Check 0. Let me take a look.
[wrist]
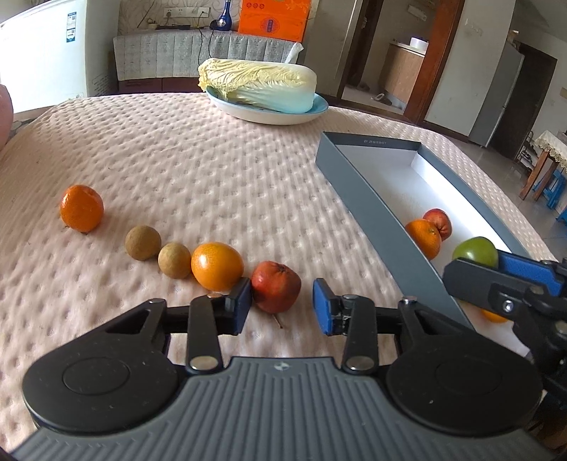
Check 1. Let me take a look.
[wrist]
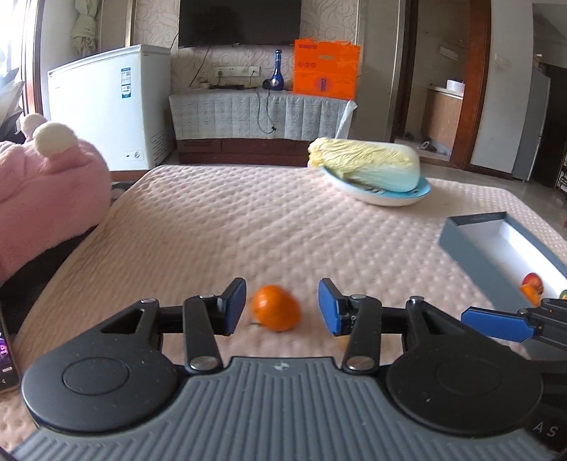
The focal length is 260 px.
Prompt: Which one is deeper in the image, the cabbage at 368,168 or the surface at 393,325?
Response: the cabbage at 368,168

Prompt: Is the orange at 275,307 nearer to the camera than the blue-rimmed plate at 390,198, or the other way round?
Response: the orange

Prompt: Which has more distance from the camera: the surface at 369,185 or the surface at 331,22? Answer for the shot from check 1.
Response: the surface at 331,22

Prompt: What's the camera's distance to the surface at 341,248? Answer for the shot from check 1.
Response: 309 mm

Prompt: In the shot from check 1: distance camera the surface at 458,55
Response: 2528 mm

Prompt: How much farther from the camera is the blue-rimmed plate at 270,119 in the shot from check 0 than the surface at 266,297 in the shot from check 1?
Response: 153 mm

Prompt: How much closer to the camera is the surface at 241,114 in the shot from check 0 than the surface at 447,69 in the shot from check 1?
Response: 2325 mm

